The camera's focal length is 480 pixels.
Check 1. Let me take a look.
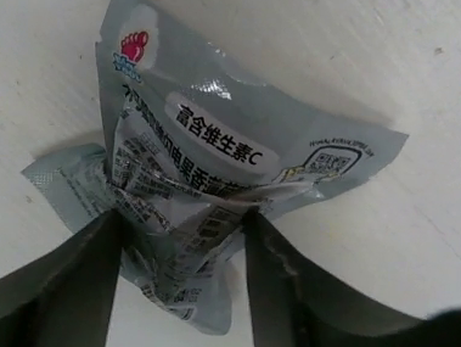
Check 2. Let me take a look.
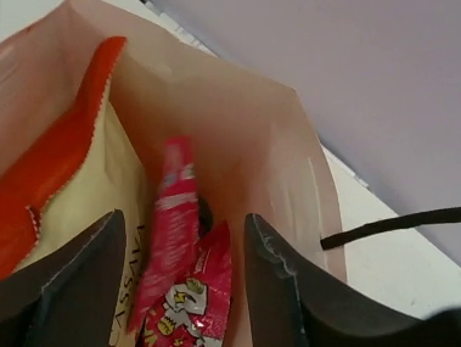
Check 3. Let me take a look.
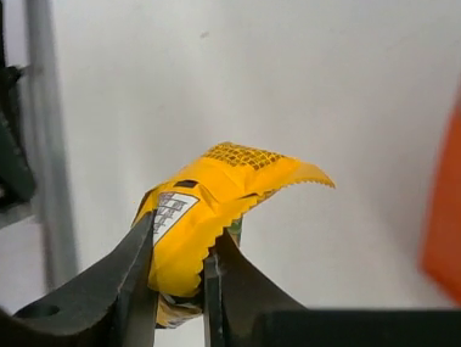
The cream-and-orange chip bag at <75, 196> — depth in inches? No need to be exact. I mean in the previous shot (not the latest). About 8 inches.
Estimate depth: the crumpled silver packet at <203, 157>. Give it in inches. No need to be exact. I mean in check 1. Depth: 5 inches.
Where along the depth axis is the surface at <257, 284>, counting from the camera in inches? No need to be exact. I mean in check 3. The camera is 4 inches from the surface at <257, 284>.
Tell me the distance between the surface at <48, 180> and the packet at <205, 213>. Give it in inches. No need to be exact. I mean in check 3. It comes to 20 inches.
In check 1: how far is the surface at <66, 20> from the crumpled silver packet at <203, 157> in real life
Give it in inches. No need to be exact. It comes to 2 inches.
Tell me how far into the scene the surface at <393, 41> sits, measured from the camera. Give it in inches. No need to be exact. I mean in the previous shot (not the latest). The surface at <393, 41> sits about 15 inches away.
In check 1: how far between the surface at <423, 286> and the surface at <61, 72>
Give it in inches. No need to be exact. It comes to 5 inches.
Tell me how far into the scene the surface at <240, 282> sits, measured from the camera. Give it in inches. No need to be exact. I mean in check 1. Looks like 6 inches.
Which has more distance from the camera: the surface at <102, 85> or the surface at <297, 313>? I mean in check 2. The surface at <102, 85>, it's more distant.
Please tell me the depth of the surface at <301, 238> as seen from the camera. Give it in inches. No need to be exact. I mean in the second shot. Close to 8 inches.
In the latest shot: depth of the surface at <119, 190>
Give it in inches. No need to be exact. It's roughly 21 inches from the lens.
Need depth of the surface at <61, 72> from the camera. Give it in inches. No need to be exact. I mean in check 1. Its depth is about 5 inches.
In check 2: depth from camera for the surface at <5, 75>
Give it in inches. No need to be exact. Depth: 8 inches.
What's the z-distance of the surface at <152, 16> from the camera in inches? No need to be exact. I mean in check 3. 25 inches, roughly.
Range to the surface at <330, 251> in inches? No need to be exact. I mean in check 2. Around 8 inches.
